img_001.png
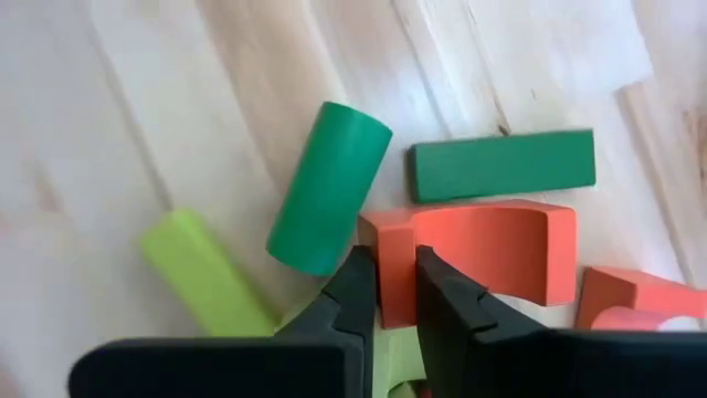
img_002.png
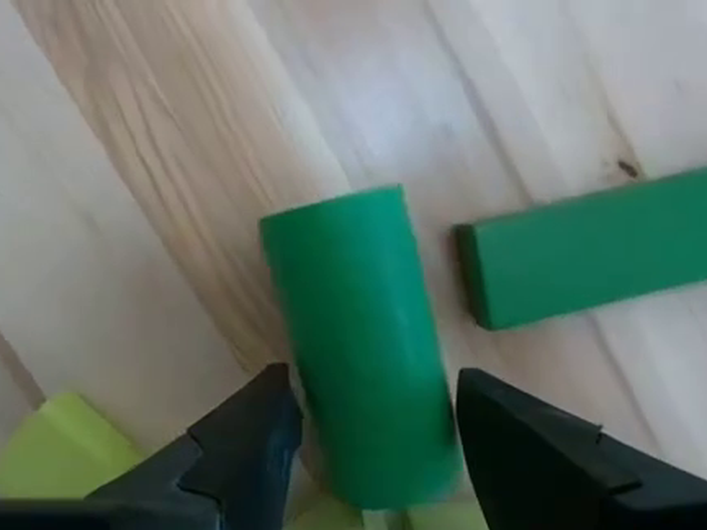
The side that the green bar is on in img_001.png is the right.
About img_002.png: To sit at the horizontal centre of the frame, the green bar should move left.
